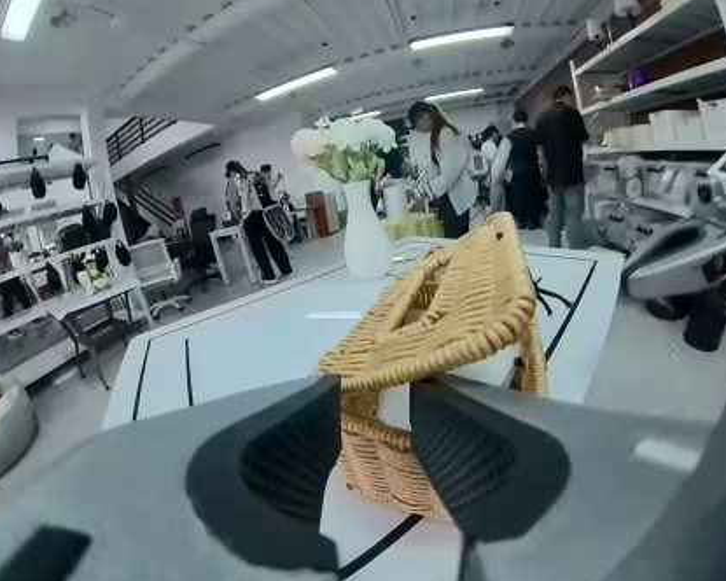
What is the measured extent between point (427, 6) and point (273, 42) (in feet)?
6.119

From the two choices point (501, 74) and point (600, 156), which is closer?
point (600, 156)

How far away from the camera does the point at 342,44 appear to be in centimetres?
251.4

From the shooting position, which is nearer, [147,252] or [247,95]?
[147,252]

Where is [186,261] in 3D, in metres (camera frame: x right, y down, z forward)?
(-2.547, -0.341, 3.389)

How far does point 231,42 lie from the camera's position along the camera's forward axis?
1.967m

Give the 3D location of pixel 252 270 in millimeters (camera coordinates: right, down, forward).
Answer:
(-1505, -247, 3446)

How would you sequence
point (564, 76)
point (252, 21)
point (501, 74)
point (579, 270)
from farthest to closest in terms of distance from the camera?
point (501, 74) > point (564, 76) > point (252, 21) > point (579, 270)

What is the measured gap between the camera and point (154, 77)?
1.892m

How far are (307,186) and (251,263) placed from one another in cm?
226.0

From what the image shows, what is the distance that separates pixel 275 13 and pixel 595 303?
3.295 meters

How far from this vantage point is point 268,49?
2.317m

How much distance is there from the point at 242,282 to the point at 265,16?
3.191 metres

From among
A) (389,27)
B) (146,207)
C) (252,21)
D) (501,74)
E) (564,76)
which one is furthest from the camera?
(146,207)

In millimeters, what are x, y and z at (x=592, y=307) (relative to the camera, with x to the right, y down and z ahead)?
(309, 34, 290)

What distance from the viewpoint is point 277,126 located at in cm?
435.0

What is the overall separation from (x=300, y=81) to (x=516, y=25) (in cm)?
309.7

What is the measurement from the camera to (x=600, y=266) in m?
0.367

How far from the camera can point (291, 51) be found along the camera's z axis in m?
2.472

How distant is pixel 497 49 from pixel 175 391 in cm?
519.3

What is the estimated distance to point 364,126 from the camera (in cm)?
41.0

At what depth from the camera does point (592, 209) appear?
1.992m

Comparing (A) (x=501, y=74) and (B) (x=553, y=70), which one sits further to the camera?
(A) (x=501, y=74)
